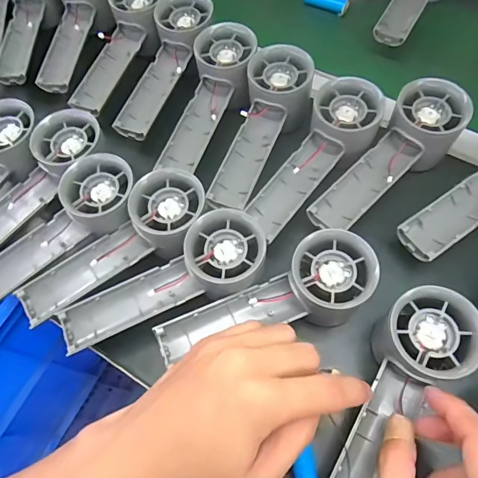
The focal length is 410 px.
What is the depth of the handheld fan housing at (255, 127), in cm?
35.2
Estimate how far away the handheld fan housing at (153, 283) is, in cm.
29.7
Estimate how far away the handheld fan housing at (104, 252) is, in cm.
30.8
